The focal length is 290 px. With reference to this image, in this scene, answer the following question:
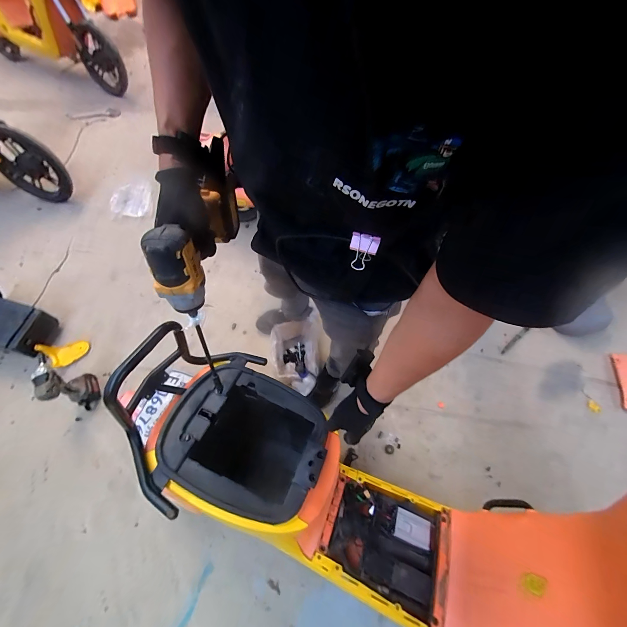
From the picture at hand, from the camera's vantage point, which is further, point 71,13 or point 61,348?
point 71,13

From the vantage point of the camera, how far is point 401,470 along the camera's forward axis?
40.64 inches

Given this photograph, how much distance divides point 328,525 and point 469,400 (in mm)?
704

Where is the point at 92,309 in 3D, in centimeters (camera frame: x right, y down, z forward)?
(-103.8, -1.7, 135.2)

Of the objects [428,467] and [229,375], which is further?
[428,467]

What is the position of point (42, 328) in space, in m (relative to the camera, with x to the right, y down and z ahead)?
(-1.156, 0.062, 1.229)

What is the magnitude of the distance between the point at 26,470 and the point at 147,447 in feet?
3.279

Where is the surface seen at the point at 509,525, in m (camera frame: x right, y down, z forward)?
(0.469, 0.507, 0.688)

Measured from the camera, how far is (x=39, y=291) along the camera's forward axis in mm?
1445

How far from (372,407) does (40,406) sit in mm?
1451

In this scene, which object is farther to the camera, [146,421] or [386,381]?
[146,421]

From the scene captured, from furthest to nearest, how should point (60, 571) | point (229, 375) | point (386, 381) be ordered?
1. point (60, 571)
2. point (229, 375)
3. point (386, 381)

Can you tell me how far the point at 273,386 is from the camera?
64.8 centimetres

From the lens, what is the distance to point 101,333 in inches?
51.78

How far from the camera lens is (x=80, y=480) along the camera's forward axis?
3.476ft

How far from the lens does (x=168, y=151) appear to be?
14.79 inches

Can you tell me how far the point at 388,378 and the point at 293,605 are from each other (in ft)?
3.159

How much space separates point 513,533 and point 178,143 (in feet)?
3.340

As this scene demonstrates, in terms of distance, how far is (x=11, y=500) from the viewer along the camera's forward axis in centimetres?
103.3

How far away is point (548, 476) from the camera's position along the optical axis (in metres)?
1.072

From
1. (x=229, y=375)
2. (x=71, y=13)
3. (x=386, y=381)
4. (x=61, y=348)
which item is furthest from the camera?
(x=71, y=13)

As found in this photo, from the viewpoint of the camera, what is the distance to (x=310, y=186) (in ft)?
1.033

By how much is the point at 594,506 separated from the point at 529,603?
73.3cm
